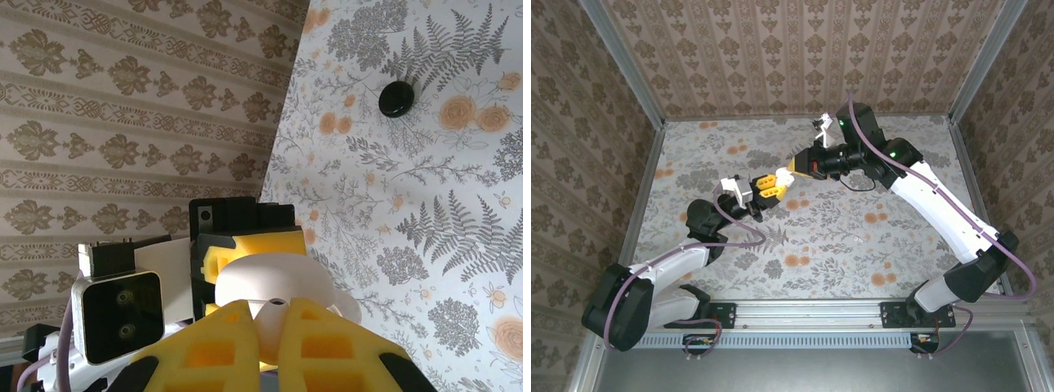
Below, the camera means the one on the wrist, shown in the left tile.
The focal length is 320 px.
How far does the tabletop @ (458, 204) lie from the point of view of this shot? 37.0cm
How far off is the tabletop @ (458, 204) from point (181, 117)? 51.2cm
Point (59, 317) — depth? 66.7cm
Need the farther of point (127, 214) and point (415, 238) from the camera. point (127, 214)
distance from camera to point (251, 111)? 72.1cm
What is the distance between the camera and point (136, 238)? 69.3cm
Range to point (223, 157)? 72.9cm
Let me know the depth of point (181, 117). 64.9cm
